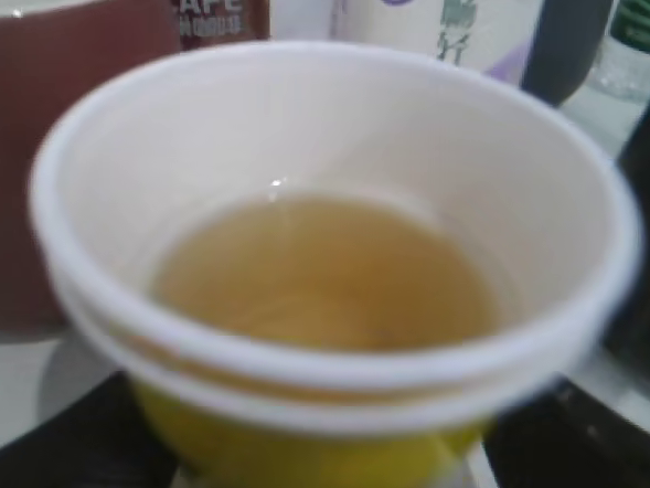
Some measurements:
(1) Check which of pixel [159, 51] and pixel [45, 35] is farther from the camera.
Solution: Pixel [159, 51] is the farther one.
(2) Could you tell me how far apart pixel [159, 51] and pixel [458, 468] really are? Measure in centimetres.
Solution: About 11.7 cm.
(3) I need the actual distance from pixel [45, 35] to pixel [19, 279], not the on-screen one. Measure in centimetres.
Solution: The distance is about 5.8 cm.
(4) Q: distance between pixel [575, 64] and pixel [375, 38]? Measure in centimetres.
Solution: Just about 15.4 cm.
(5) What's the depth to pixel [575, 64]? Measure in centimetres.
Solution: The camera is 25.6 cm from pixel [575, 64].
